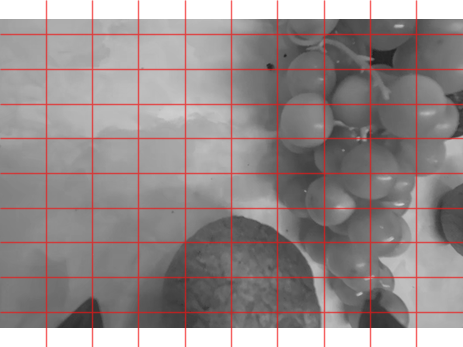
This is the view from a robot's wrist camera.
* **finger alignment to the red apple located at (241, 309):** right 0.5 centimeters; up 0.9 centimeters
